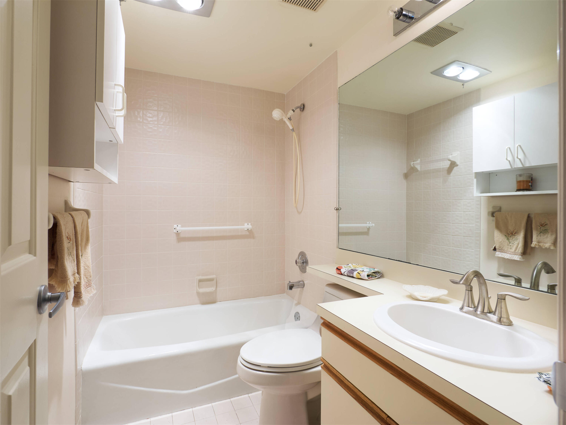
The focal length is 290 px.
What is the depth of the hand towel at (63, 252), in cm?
98.8
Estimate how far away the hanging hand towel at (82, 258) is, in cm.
119.2
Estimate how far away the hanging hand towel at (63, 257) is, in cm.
98.8
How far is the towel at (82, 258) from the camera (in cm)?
119.2
